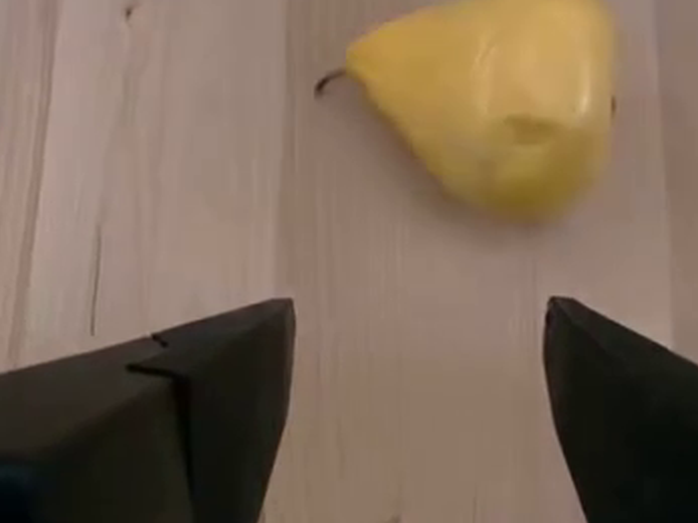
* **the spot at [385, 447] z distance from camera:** 23.0 centimetres.
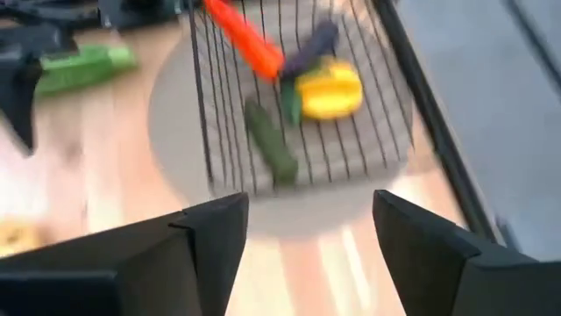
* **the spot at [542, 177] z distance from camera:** 117.5 centimetres.
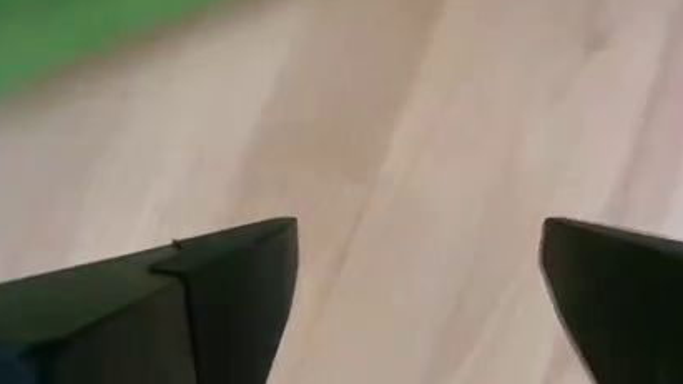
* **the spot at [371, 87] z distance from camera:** 21.2 centimetres.
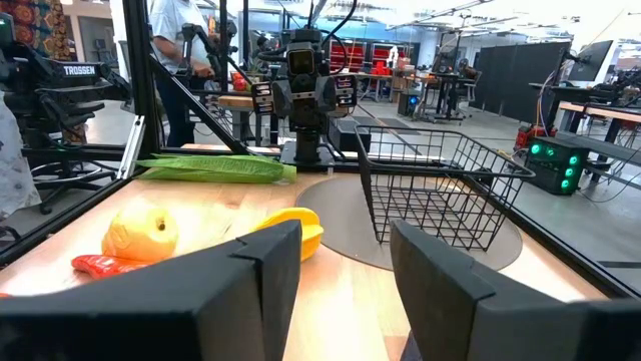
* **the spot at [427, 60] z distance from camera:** 481.3 centimetres.
